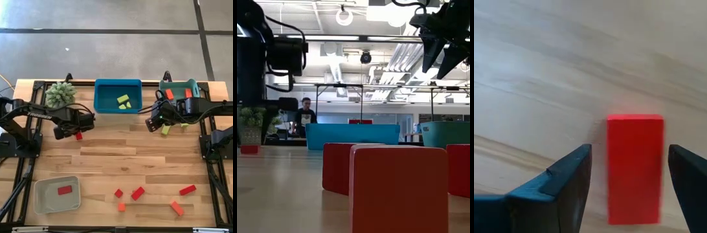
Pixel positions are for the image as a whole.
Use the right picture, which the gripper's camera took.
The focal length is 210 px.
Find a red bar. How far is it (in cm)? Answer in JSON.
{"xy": [633, 166], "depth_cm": 11.6}
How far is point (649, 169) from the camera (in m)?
0.12
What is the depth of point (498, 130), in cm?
12.6
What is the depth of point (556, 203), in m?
0.06
